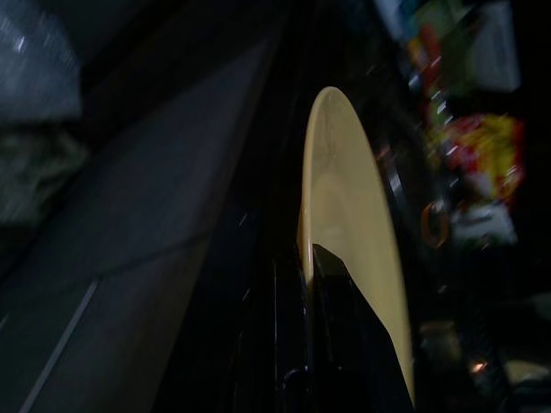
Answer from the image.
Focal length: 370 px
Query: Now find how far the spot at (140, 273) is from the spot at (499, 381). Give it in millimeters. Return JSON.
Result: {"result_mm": 352}
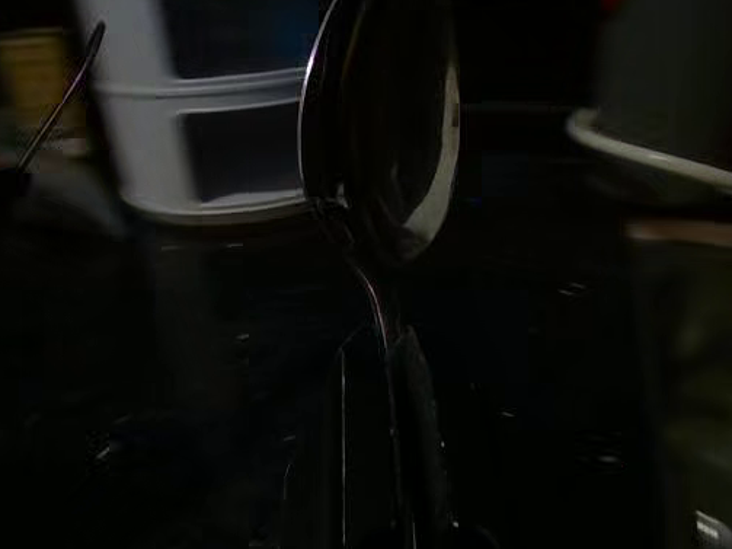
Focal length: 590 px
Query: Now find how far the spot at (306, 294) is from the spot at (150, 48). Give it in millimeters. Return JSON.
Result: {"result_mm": 216}
